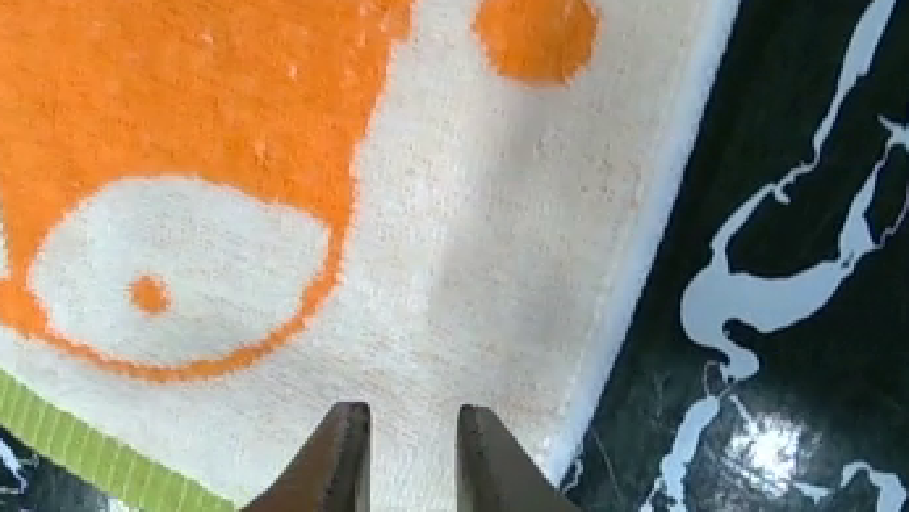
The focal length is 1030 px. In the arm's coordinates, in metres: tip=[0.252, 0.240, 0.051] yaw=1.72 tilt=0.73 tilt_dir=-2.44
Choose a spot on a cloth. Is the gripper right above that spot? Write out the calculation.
Cloth: pixel (193, 48)
Where the gripper would land: (502, 358)
Gap right in the image ≈ -0.057 m
Gap up in the image ≈ 0.053 m
Image right, in the arm's axes = (cos(yaw), sin(yaw)) = (cos(1.72), sin(1.72)) = (-0.149, 0.989)
Image up, in the arm's axes = (-sin(yaw), cos(yaw)) = (-0.989, -0.149)
Move = gap right × image right + gap up × image up = -0.057 × (-0.149, 0.989) + 0.053 × (-0.989, -0.149) = (-0.044, -0.064) m
Target = tip + move = (0.252, 0.240) + (-0.044, -0.064) = (0.208, 0.176) m
Length of the move = √((-0.044)² + (-0.064)²) = 0.078 m
Lined up (within 0.02 m)? 0.078 ≥ 0.02, so no
